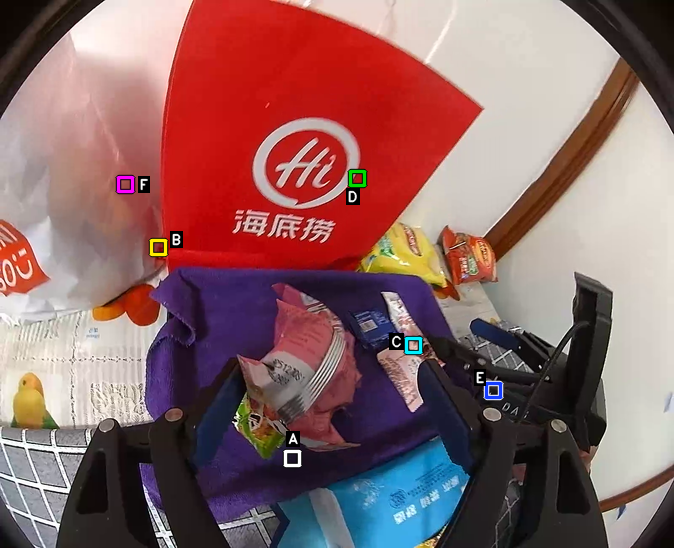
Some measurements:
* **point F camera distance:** 6 inches.
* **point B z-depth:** 9 inches.
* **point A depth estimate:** 7 inches.
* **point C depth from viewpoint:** 12 inches.
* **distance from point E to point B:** 13 inches.
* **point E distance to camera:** 6 inches.
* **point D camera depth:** 8 inches.
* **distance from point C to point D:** 8 inches.
